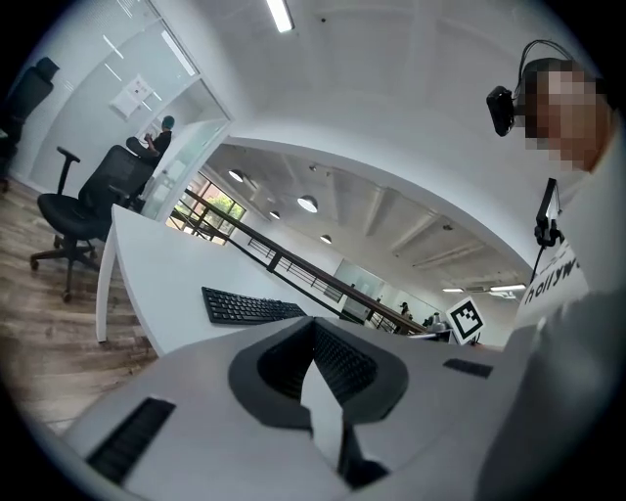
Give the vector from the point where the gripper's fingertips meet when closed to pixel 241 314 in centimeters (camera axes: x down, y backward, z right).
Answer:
(12.3, -25.1, -19.8)

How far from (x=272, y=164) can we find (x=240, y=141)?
9.814ft

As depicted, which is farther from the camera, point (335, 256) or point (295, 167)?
point (335, 256)

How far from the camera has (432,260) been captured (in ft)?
15.794

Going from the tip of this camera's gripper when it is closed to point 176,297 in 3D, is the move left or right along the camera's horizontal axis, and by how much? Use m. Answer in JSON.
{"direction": "left", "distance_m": 0.316}

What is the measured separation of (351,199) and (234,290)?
16.286 ft

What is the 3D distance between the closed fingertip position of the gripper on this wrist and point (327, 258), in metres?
6.926

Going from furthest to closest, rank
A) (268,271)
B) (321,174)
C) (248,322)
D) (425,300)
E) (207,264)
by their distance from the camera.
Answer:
1. (425,300)
2. (321,174)
3. (268,271)
4. (207,264)
5. (248,322)

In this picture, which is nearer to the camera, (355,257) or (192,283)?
(192,283)

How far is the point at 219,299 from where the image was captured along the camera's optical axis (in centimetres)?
35.4

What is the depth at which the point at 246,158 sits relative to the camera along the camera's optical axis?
4.742 m

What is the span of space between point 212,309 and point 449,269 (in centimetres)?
738.6

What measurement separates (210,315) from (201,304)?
0.052 m

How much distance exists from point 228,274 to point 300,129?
2.084m

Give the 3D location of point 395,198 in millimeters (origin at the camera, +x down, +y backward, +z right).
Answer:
(-1419, -3672, 2324)

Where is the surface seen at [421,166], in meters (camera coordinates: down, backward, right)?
(-0.886, -1.258, 1.173)

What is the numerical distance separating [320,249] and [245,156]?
5.070m

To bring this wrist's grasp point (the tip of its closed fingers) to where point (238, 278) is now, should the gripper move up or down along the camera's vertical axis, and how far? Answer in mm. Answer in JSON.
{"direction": "down", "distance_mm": 85}

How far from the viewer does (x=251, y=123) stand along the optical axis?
2031 millimetres

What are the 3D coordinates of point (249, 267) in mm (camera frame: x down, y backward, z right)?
(127, -980, -427)

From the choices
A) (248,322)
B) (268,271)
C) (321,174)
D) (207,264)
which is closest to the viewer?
(248,322)

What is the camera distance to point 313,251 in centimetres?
708.1

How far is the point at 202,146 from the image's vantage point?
5.878 ft

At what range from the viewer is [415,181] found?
1.216 metres

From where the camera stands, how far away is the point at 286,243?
719.7 centimetres

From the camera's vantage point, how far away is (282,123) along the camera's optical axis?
72.73 inches

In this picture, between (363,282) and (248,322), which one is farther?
(363,282)
